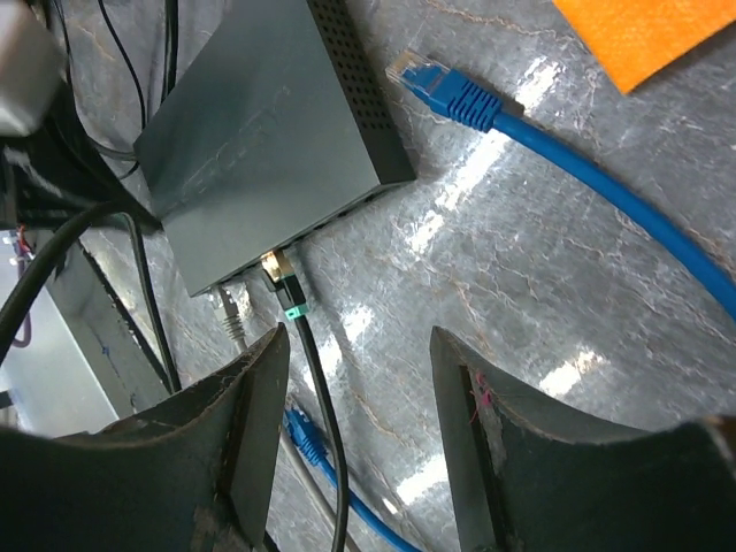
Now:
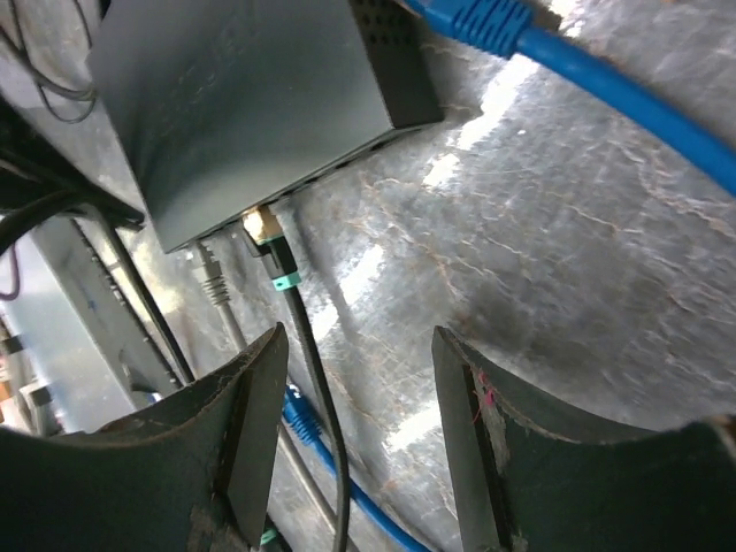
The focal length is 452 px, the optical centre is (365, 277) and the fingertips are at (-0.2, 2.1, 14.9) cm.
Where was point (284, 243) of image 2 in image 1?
[295, 281]
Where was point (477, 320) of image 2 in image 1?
[493, 335]
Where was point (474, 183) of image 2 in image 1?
[488, 222]
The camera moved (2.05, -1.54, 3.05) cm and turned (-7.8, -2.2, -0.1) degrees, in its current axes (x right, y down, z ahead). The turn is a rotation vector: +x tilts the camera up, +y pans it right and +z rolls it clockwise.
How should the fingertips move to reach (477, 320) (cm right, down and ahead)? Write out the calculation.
Match in image 1: (493, 335)
Lens distortion: small
Without the rotation = (493, 335) rotated by (7.8, 2.2, 0.1) degrees = (511, 274)
Shift in y = 274 - 320 = -46 px
Pixels from centre = 274 - 277 = -3 px
Depth = (focal length × move down - pixels from centre × move ahead) / shift = (452 × (-1.54) - (-3) × 3.05) / (-46) = (-696.08 - (-9.15)) / (-46) = -686.93 / (-46) = 14.9 cm
Right of the camera = (x - centre x) × depth / focal length = (477 - 365) × 14.9 / 452 = 3.7 cm
Down from the camera = (y - centre y) × depth / focal length = (320 - 277) × 14.9 / 452 = 1.4 cm
From the fingertips = (right, down, depth) - fingertips = (3.7, 1.4, 14.9) - (-0.2, 2.1, 14.9) = (3.9, -0.7, 0.0) cm
Between the fingers? maybe
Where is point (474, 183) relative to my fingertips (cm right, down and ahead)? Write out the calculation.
Match in image 1: (488, 222)
Lens distortion: small
Without the rotation = (488, 222) rotated by (7.8, 2.2, 0.1) degrees = (511, 157)
Shift in x = 511 - 474 = 37 px
Pixels from centre = 511 - 365 = 146 px
Depth = (focal length × move right - pixels from centre × move ahead) / shift = (452 × 2.05 - 146 × 3.05) / 37 = (926.6 - 445.3) / 37 = 481.3 / 37 = 13.0 cm
Right of the camera = (x - centre x) × depth / focal length = (474 - 365) × 13.0 / 452 = 3.1 cm
Down from the camera = (y - centre y) × depth / focal length = (183 - 277) × 13.0 / 452 = -2.7 cm
From the fingertips = (right, down, depth) - fingertips = (3.1, -2.7, 13.0) - (-0.2, 2.1, 14.9) = (3.3, -4.8, -1.9) cm
Between the fingers? no
